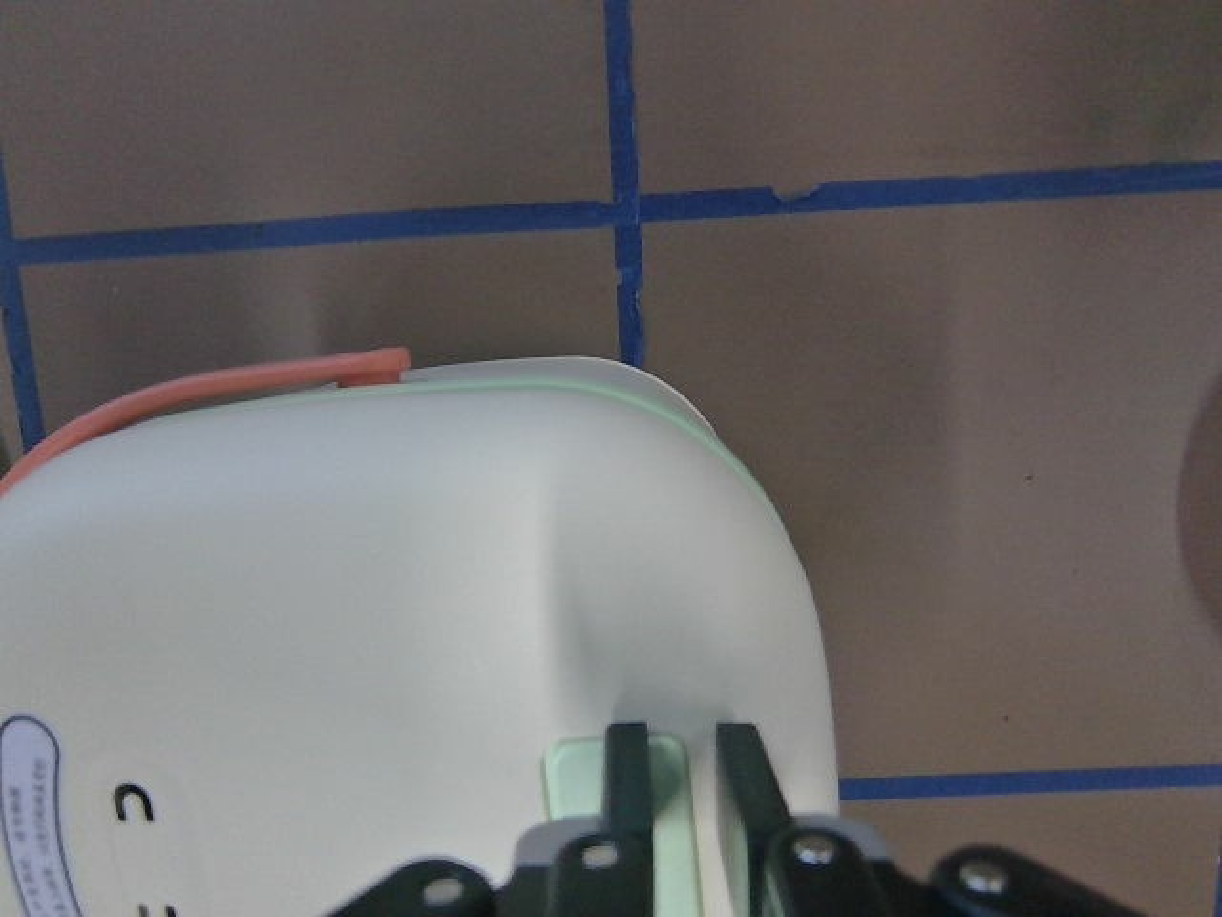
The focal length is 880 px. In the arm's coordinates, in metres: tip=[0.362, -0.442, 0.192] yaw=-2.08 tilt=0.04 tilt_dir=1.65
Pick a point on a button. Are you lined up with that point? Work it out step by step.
Button: pixel (569, 782)
Spot straight below the gripper: (681, 770)
Gap right in the image ≈ -0.020 m
Gap up in the image ≈ -0.002 m
Image right, in the arm's axes = (cos(yaw), sin(yaw)) = (cos(-2.08), sin(-2.08)) = (-0.487, -0.873)
Image up, in the arm's axes = (-sin(yaw), cos(yaw)) = (0.873, -0.487)
Move = gap right · image right + gap up · image up = -0.020 · (-0.487, -0.873) + (-0.002) · (0.873, -0.487) = (0.008, 0.018) m
New position = tip + move = (0.362, -0.442) + (0.008, 0.018) = (0.370, -0.424) m
Distance to move = √(0.008² + 0.018²) = 0.01970 m
Lined up (within 0.02 m)? 0.01970 < 0.02, so yes
